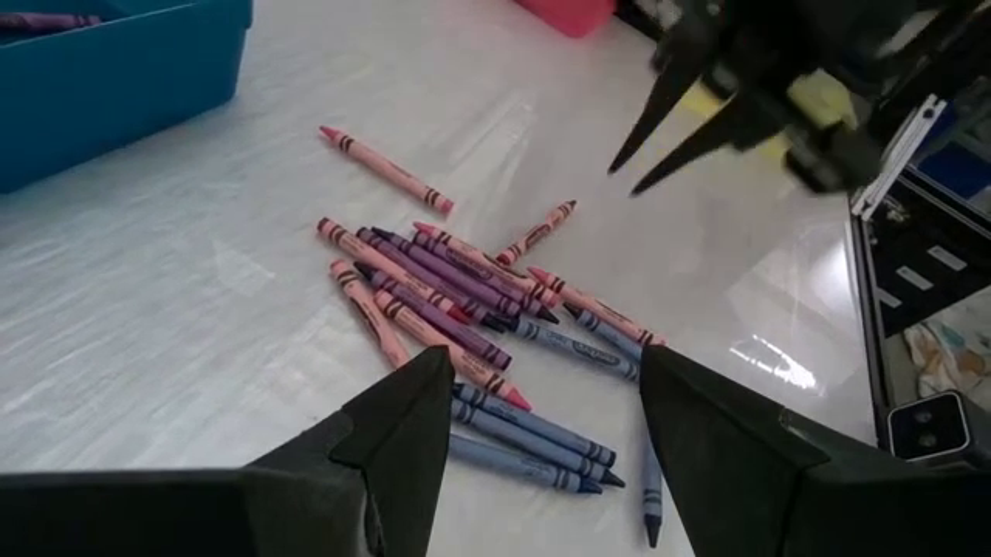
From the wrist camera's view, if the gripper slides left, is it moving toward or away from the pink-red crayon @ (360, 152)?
Toward.
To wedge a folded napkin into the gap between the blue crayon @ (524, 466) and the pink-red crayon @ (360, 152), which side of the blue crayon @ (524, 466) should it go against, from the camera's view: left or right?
Left.
